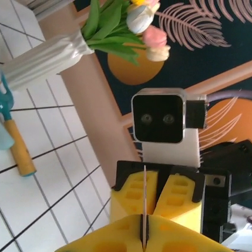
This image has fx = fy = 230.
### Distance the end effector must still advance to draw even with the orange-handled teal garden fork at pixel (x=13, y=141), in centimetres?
I'd say 27.3 cm.

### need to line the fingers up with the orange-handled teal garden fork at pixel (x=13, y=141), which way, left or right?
left

